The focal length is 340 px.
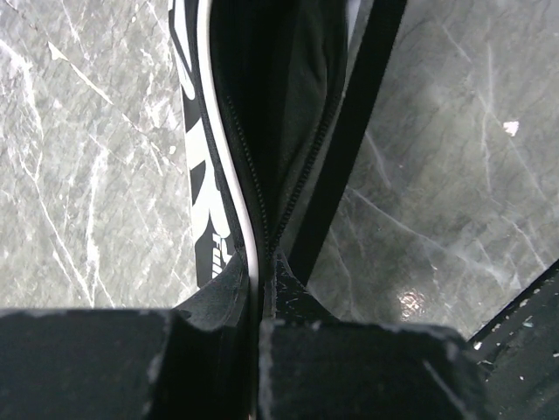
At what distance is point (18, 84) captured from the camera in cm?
33.4

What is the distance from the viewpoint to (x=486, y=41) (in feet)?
0.704

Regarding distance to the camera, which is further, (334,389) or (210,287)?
(210,287)

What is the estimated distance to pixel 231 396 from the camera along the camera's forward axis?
66 mm

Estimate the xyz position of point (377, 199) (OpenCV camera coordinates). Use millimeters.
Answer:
(68, -8, 235)

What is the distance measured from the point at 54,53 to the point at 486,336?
0.427 meters

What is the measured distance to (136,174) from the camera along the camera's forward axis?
0.294 metres

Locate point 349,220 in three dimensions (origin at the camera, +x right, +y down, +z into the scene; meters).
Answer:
(0.050, 0.006, 0.241)

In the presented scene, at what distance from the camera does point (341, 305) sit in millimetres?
244

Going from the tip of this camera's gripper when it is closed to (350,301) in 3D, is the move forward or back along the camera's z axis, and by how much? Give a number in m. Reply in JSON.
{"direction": "forward", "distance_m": 0.092}

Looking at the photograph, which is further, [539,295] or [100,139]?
[100,139]

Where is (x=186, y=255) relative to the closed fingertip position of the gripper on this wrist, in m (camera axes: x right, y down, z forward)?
(-0.069, 0.018, 0.131)

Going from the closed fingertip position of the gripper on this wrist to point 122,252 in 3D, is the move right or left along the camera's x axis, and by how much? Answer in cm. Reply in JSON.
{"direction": "left", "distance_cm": 13.1}

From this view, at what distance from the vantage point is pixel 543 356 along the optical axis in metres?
0.206

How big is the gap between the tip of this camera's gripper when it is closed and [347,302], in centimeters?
11.7

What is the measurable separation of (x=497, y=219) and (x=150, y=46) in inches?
11.65

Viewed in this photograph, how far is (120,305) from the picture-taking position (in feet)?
0.985

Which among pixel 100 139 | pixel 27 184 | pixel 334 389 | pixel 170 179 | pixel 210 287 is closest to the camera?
pixel 334 389

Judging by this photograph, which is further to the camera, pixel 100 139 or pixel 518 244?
pixel 100 139

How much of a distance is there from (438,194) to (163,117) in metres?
0.221

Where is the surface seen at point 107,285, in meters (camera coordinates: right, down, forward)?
(-0.153, 0.066, 0.304)

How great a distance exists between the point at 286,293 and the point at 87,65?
0.320 metres

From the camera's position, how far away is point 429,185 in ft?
0.740

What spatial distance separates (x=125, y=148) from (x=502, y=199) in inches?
11.46

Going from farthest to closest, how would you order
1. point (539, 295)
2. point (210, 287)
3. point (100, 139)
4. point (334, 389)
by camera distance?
point (100, 139)
point (539, 295)
point (210, 287)
point (334, 389)

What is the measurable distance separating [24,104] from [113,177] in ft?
0.431

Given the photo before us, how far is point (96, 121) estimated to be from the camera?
1.004ft
